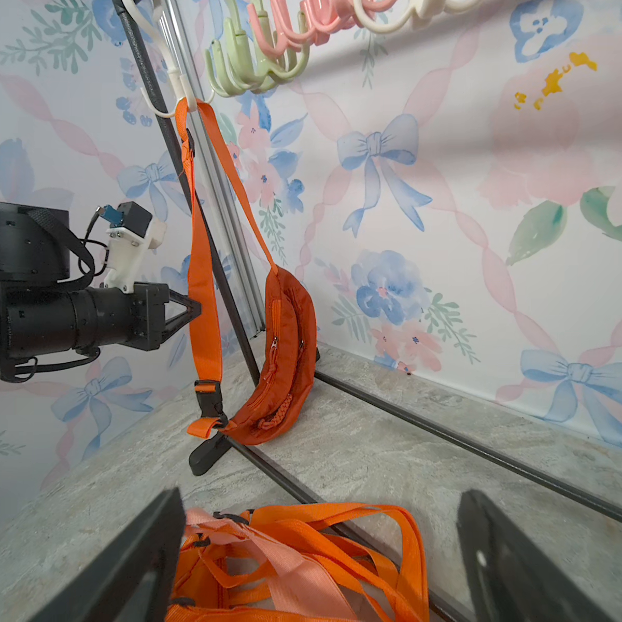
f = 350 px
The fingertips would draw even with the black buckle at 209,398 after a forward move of 30.8 cm.
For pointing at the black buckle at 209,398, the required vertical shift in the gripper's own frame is down.
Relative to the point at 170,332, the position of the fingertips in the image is lower.
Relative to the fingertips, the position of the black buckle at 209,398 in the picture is higher.
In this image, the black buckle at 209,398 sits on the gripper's left.
